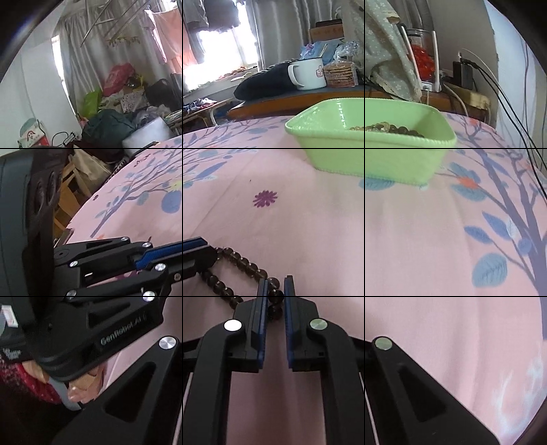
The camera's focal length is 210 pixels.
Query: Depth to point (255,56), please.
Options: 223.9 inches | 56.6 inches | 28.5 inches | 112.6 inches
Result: 56.6 inches
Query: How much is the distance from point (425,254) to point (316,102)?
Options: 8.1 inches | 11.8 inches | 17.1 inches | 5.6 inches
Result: 17.1 inches
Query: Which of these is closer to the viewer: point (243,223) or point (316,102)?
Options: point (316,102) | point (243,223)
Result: point (243,223)
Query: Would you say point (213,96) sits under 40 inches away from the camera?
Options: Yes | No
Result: No
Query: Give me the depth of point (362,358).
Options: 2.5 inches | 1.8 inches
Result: 2.5 inches
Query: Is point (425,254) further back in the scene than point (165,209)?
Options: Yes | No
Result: No
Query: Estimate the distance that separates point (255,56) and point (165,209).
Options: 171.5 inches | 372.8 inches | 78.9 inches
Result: 78.9 inches
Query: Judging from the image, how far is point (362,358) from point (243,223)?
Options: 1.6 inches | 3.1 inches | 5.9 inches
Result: 5.9 inches
